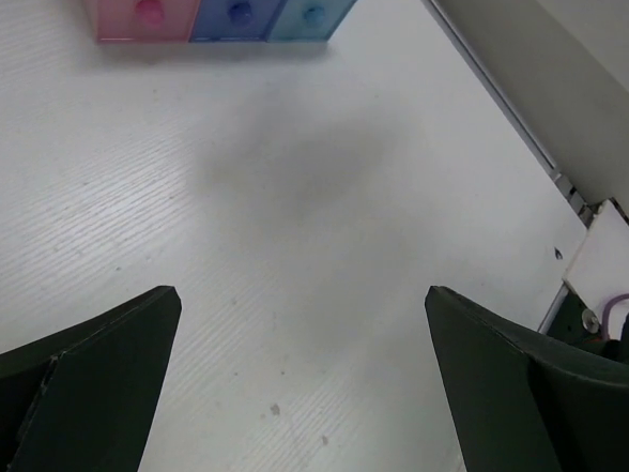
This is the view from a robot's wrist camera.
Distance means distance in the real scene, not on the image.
range point (14, 222) to point (504, 405): 29.0 cm
d_depth(point (158, 461), point (118, 390)): 15.1 cm
point (223, 140) distance from lens: 34.7 cm
camera distance point (387, 361) minus point (14, 222): 9.2 cm
dist point (118, 390) to point (223, 140): 27.0 cm
distance from camera to point (344, 282): 35.8 cm
point (504, 405) distance to camera: 8.9 cm
true distance point (158, 461) to point (344, 282): 19.0 cm
